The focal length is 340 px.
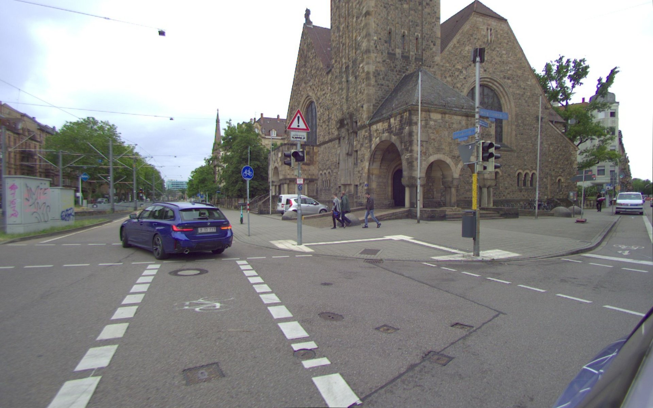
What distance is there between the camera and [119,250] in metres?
10.0

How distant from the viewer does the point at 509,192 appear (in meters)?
33.5

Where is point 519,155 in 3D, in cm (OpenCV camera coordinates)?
(1996, -434, 3409)

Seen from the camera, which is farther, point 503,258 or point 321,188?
point 321,188

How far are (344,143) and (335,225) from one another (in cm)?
1312

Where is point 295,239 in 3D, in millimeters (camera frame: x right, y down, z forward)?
(-1045, 1451, 13007)

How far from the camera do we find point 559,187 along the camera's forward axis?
37849mm

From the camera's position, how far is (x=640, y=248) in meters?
10.6

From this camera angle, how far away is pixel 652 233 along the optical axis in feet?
47.2

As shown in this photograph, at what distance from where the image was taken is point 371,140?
984 inches

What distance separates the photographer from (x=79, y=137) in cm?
7571

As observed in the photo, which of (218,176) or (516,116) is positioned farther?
(218,176)

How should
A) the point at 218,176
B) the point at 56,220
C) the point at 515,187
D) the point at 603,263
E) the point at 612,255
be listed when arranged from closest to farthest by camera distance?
the point at 603,263 < the point at 612,255 < the point at 56,220 < the point at 515,187 < the point at 218,176

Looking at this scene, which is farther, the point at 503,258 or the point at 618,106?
the point at 618,106

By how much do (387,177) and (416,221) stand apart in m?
8.42

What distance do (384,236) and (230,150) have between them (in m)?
40.5

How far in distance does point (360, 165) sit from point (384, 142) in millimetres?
3024

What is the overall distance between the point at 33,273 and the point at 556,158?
1766 inches

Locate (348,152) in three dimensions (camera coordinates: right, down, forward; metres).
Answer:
(2.12, -3.73, 27.73)

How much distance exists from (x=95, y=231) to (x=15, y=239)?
4.64 metres

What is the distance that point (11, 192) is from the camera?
1222 cm

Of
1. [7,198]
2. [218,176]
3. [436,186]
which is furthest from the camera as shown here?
[218,176]

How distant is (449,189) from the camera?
22349 mm
